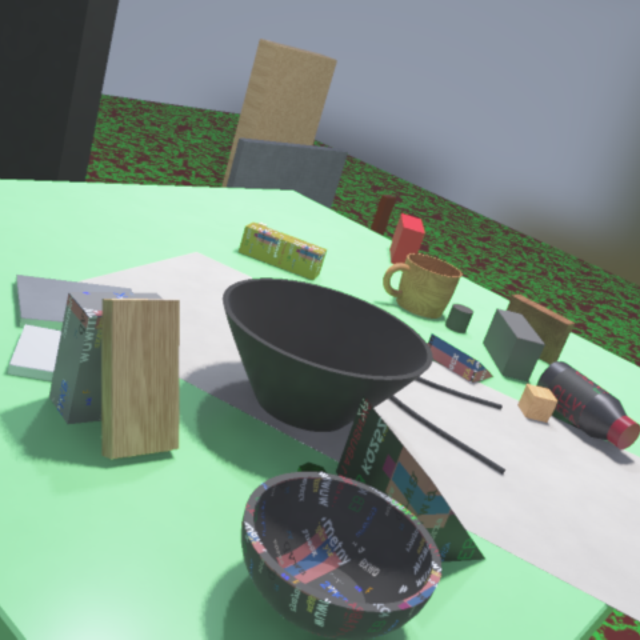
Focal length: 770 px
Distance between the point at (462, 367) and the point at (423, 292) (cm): 15.2 centimetres
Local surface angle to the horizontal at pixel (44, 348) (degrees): 0°
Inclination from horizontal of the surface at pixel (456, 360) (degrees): 90°
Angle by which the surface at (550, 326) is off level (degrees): 90°
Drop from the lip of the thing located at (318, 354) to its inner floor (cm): 7.2 centimetres
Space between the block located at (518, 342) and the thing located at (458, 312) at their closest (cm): 2.5 centimetres
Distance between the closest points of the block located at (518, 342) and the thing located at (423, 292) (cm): 6.1 centimetres
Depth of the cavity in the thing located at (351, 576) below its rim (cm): 4.2 centimetres
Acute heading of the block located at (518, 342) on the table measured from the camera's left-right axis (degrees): 87°
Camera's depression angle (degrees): 21°
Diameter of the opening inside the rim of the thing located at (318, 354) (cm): 16.4 centimetres
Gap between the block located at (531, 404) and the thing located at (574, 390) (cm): 0.6 centimetres
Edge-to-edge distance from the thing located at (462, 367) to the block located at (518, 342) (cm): 1.4 centimetres
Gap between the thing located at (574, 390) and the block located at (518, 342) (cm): 3.4 centimetres
